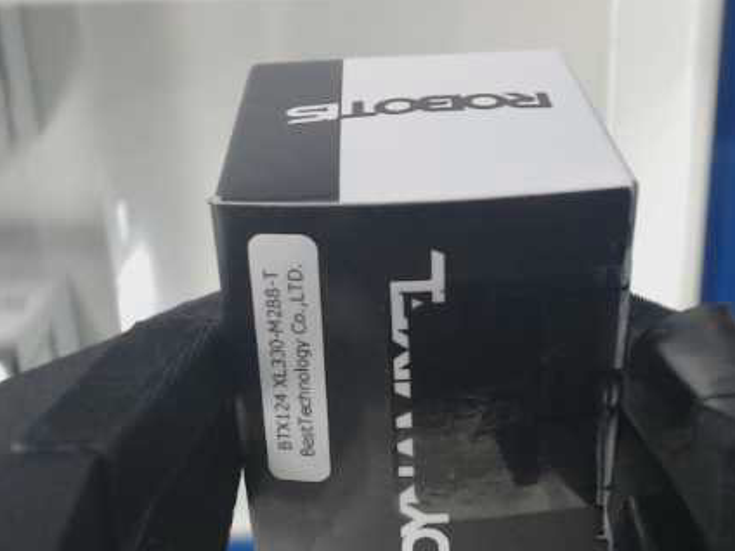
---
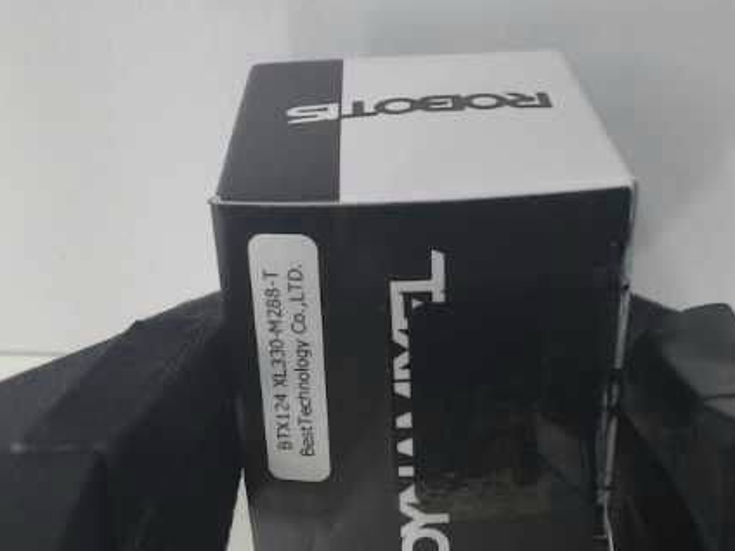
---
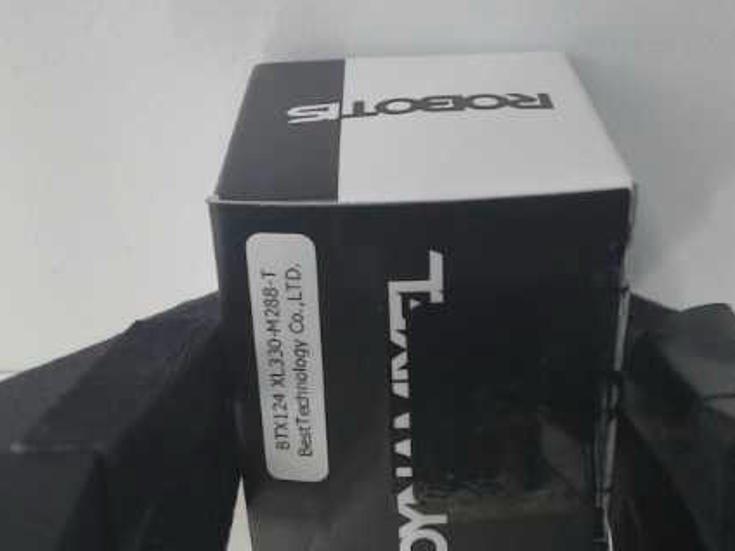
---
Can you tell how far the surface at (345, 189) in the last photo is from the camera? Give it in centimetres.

12.3 cm

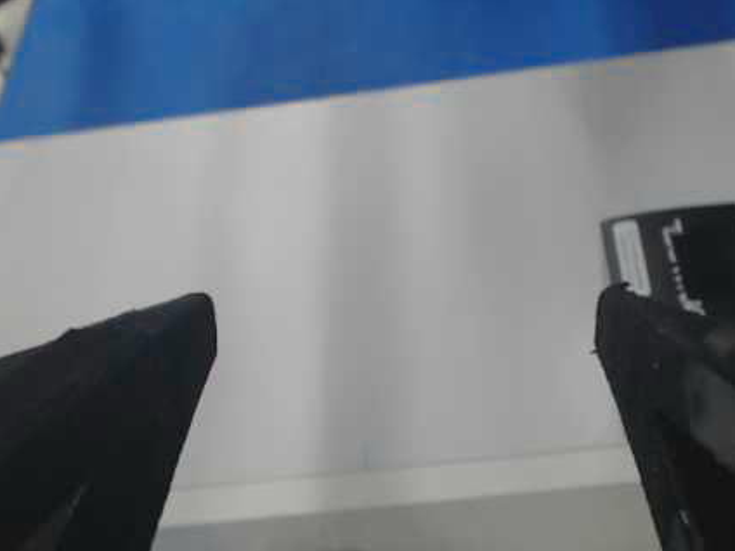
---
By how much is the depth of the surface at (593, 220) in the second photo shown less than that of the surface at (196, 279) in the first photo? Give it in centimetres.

27.8 cm

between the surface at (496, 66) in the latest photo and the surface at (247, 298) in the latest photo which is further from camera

The surface at (496, 66) in the latest photo

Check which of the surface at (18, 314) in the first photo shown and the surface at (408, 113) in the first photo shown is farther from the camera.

The surface at (18, 314) in the first photo shown

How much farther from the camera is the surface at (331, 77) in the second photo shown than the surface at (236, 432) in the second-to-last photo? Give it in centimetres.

2.2 cm

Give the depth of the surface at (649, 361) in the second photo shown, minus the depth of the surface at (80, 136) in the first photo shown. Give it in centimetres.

-26.7 cm

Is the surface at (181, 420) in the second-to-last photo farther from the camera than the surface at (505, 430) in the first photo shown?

No

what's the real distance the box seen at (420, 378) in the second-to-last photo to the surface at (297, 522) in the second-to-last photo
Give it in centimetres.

2.7 cm

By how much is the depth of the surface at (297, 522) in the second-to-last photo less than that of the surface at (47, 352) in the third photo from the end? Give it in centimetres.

6.8 cm

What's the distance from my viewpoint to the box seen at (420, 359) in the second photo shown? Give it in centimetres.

13.2 cm

